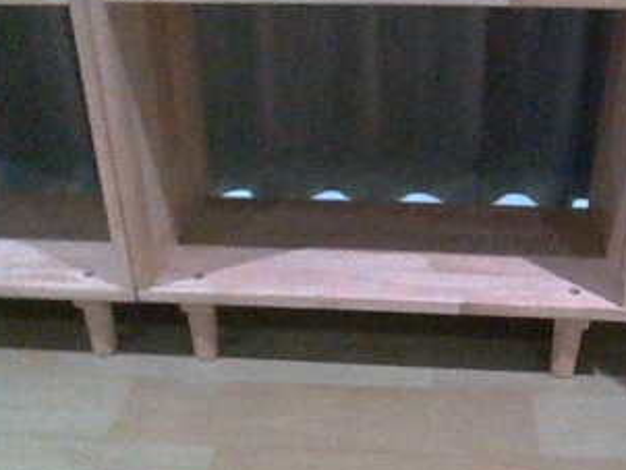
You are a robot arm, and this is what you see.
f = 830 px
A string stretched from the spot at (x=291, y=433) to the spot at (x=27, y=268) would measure 41 cm.
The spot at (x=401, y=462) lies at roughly 89 cm from the camera.
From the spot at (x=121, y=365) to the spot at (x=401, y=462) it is 39 cm.
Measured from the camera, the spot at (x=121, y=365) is 106 cm away.
